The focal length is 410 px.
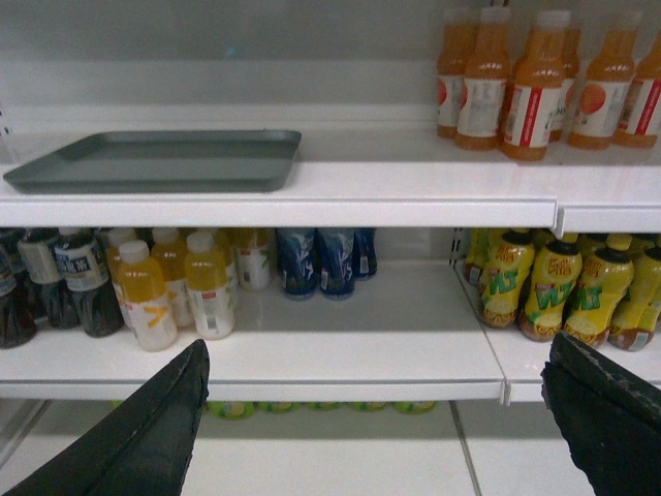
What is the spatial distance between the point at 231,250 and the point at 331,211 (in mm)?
286

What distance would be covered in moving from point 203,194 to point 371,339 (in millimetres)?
380

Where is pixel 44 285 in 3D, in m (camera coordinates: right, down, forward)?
(-0.491, 0.050, 0.690)

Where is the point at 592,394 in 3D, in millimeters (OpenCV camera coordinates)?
(51, 28, 83)

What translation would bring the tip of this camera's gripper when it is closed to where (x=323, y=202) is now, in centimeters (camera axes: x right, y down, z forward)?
(-2.5, -8.5, 38.1)

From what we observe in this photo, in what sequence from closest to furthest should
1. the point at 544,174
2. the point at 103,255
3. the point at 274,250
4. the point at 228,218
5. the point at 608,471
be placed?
the point at 608,471, the point at 228,218, the point at 544,174, the point at 103,255, the point at 274,250

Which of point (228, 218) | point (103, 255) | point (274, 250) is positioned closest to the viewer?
point (228, 218)

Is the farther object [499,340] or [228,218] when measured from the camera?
[499,340]

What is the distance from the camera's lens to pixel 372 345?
701 millimetres

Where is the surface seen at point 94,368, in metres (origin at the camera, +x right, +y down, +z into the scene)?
(-0.386, 0.179, 0.654)

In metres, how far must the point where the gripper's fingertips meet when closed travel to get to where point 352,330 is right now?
0.644

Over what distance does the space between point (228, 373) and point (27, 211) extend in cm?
34.5

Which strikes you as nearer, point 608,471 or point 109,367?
point 608,471

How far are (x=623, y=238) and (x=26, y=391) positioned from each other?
93.5 cm

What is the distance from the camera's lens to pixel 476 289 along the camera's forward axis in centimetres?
84.0

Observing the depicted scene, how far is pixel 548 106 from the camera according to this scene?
588 millimetres

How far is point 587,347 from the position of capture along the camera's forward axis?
0.092 m

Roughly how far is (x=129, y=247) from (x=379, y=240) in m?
0.495

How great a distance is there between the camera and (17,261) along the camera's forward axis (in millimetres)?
676

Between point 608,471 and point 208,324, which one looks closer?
point 608,471

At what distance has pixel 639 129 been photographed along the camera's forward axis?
674 mm

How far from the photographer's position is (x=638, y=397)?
0.077 meters

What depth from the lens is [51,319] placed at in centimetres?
72.5

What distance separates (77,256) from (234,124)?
355 millimetres

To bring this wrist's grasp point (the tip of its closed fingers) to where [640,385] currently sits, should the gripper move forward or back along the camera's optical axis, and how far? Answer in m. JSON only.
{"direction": "back", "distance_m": 0.022}

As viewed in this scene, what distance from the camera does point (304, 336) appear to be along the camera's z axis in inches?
28.36

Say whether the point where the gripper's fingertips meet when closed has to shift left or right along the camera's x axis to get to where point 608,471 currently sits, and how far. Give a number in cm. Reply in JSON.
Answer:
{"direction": "right", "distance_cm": 4.4}
